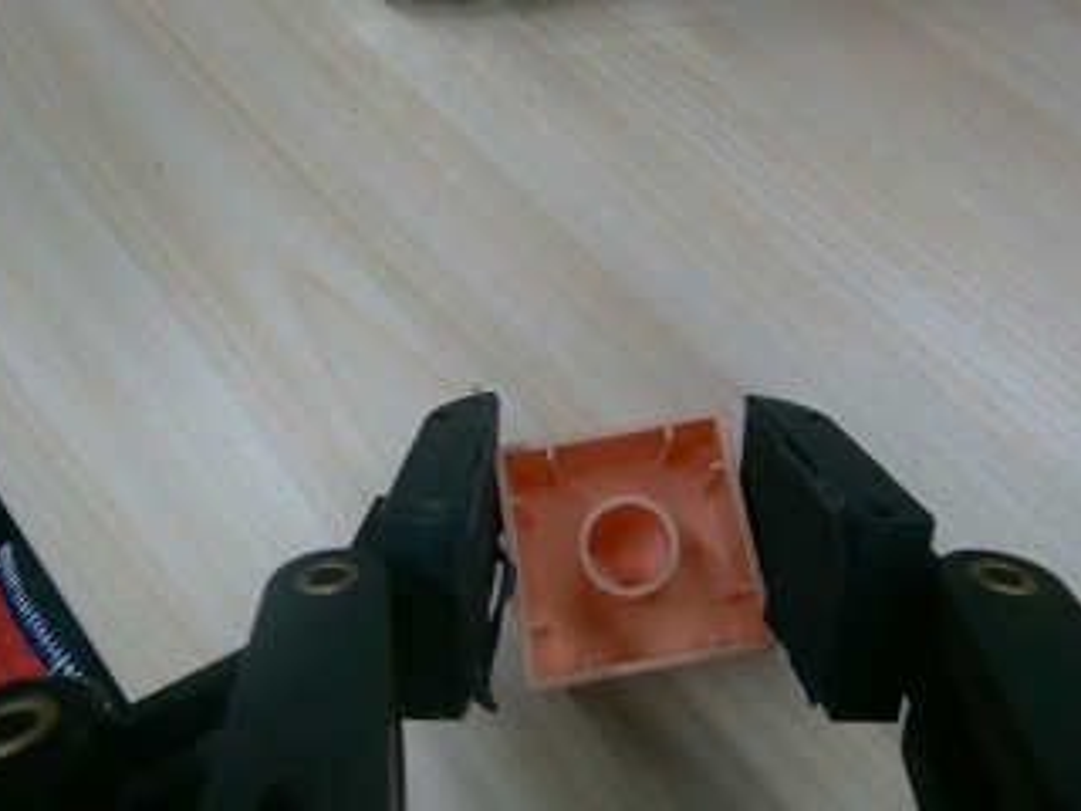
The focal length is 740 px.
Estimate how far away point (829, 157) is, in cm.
13.8
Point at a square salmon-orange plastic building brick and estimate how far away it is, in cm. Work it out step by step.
Location: (623, 508)
Edges: (613, 432), (651, 666)
Size in pixels = sqrt((651 - 613)^2 + (666 - 432)^2) = 237 px
Physical size: about 2.8 cm
Distance = focal length * physical size / size in pixels = 740 * 2.8 / 237 = 8.7 cm
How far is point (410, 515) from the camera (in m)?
0.072
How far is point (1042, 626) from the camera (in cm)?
6.0
